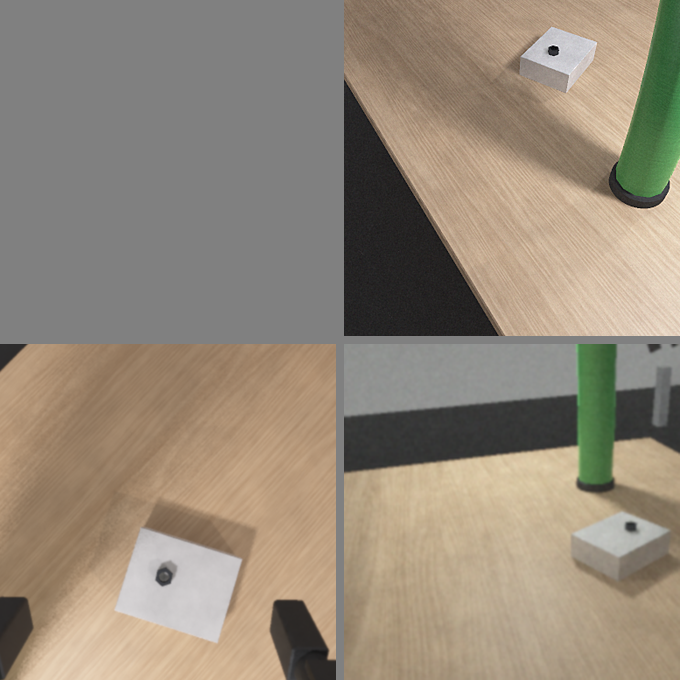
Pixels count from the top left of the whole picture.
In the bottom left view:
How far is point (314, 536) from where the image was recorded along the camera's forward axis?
442mm

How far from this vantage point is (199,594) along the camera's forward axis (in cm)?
39.9

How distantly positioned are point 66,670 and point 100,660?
4.7cm

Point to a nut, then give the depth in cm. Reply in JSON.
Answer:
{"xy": [164, 582], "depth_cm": 39.2}

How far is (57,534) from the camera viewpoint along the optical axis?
1.469 ft

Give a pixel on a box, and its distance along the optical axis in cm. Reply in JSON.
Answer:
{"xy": [188, 588], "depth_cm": 39.9}

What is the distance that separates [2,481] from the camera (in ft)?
1.479

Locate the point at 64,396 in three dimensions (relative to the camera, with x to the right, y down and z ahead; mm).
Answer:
(-144, -161, 452)

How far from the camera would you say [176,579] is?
400 mm

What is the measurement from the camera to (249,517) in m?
0.444

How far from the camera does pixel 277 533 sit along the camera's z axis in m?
0.443

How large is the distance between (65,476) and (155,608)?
21.3 centimetres

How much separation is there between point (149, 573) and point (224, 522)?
124mm

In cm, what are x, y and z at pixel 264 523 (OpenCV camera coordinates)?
(13.1, 1.6, 44.4)

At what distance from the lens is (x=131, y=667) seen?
442mm
